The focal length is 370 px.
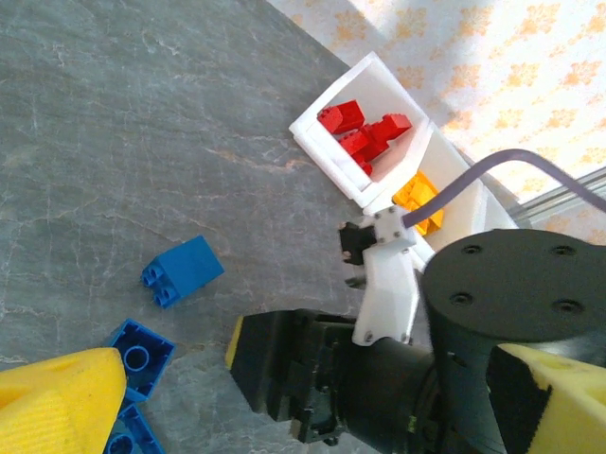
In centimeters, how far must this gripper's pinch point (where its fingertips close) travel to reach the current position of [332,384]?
11.1

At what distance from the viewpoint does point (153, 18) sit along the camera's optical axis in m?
0.38

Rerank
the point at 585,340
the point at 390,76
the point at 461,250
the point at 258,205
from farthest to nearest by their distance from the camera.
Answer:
the point at 390,76, the point at 258,205, the point at 461,250, the point at 585,340

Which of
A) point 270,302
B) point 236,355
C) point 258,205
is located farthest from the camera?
point 258,205

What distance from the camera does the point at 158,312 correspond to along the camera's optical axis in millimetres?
258

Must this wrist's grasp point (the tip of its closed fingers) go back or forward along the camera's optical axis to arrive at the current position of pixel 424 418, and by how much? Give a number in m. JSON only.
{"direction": "forward", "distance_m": 0.069}

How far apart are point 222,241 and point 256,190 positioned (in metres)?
0.07

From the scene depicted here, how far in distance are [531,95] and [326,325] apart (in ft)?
2.25

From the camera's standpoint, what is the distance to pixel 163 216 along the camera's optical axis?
11.44 inches

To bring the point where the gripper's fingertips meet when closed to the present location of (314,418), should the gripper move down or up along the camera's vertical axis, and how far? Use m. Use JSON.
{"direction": "down", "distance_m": 0.061}

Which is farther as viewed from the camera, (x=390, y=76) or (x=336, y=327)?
(x=390, y=76)

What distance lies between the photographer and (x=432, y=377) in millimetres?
171

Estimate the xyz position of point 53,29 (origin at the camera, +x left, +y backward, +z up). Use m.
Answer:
(0.199, -0.299, 0.161)

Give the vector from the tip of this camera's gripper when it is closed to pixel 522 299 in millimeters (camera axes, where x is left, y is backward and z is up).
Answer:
(-66, -17, 13)

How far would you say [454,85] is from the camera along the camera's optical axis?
2.153ft

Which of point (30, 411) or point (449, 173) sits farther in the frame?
point (449, 173)

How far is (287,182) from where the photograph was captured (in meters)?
0.40

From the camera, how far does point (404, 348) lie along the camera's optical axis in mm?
195

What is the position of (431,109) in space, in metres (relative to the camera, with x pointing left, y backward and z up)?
(-0.251, -0.700, 0.224)

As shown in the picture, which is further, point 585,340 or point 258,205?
point 258,205

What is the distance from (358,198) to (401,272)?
0.688 feet

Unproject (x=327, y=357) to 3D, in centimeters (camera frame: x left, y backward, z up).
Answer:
(-1.5, -18.8, -6.6)

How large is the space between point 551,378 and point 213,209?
28.4 cm

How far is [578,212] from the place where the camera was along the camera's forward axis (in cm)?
81.7

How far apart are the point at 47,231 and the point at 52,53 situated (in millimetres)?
153

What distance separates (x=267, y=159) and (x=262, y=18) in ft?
0.79

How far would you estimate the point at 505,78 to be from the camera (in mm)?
639
